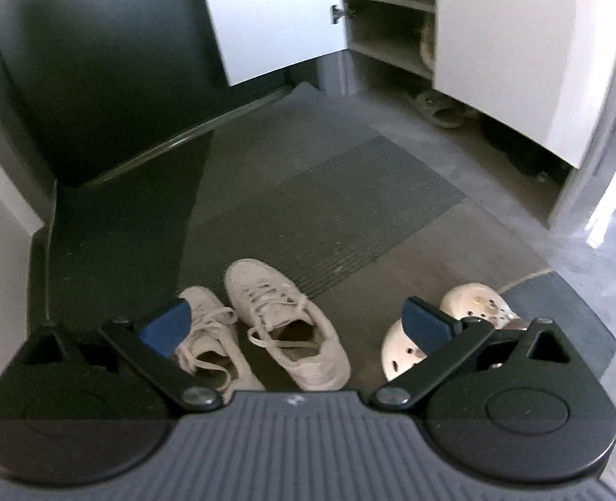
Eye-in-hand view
- Estimate the true distance between the spot at <62, 184> and the spot at <360, 203>.
(1) 195 centimeters (2) 89 centimeters
- (2) 89 centimeters
- what's the real distance the spot at <198, 415> to the spot at <201, 197>
(1) 40 centimeters (2) 20 centimeters (3) 80 centimeters
- (3) 80 centimeters
- What's the depth to the spot at <62, 184>?
(1) 156 centimeters (2) 81 centimeters (3) 300 centimeters (4) 42 centimeters
- (2) 81 centimeters
- What is the Euclidean distance between the spot at <269, 259> and the spot at <377, 130>?
(1) 11 centimeters (2) 5 centimeters (3) 49 centimeters (4) 23 centimeters
- (3) 49 centimeters
- Estimate the distance between the camera and the spot at <269, 259>.
(1) 65 centimeters (2) 200 centimeters (3) 37 centimeters (4) 114 centimeters
- (1) 65 centimeters
- What's the camera's distance to the spot at <201, 197>?
(1) 123 centimeters (2) 190 centimeters (3) 51 centimeters (4) 79 centimeters
- (4) 79 centimeters
- please estimate depth for the spot at <397, 145>
(1) 42 centimeters (2) 82 centimeters
- (2) 82 centimeters
- Which of these is closer to the viewer: the spot at <198, 415> or the spot at <377, 130>?
(1) the spot at <198, 415> (2) the spot at <377, 130>
- (1) the spot at <198, 415>
